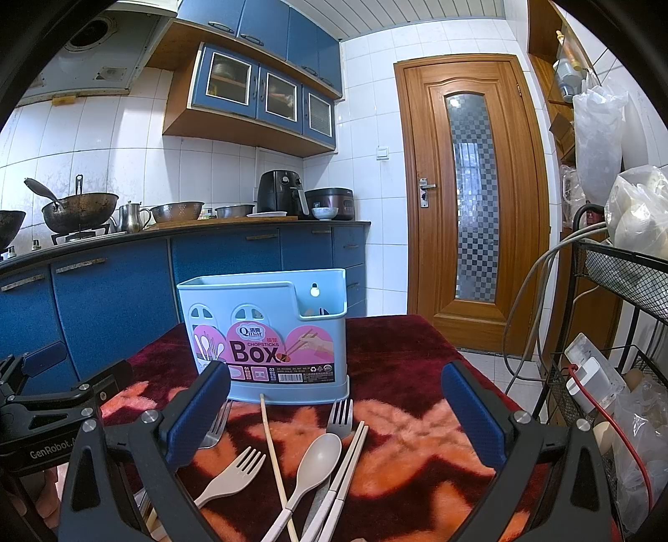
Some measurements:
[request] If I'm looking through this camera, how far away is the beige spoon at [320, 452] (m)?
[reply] approx. 0.176 m
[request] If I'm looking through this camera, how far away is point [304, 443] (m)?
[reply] approx. 0.201 m
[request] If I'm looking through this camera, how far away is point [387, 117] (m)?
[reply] approx. 1.389 m
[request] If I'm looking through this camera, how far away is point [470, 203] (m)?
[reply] approx. 1.273 m
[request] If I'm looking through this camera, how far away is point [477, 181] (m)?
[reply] approx. 1.218 m
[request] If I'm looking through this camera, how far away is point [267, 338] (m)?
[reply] approx. 0.250 m
